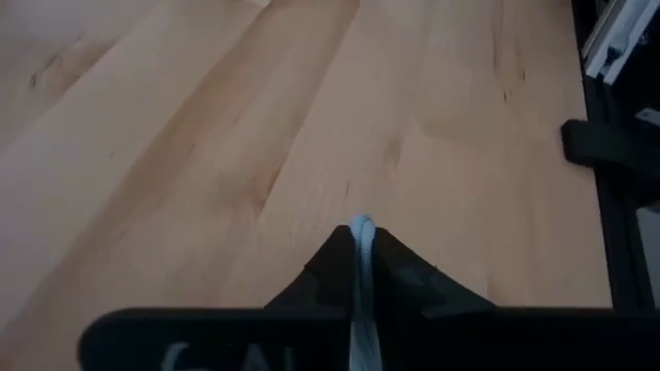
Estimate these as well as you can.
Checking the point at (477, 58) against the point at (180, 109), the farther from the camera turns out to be the point at (477, 58).
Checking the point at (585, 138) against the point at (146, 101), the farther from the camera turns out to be the point at (585, 138).
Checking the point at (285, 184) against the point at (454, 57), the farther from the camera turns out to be the point at (454, 57).
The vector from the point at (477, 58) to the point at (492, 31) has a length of 3.4 centimeters.
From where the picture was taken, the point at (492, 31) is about 21.7 centimeters away.
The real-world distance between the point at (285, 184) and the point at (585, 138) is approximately 16.0 centimeters.
